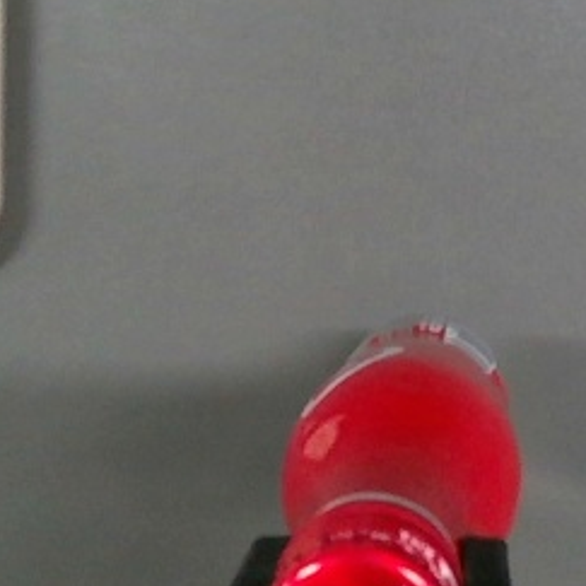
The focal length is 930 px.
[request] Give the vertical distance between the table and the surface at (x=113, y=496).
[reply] 0.0 inches
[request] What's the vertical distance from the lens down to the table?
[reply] 14.6 inches
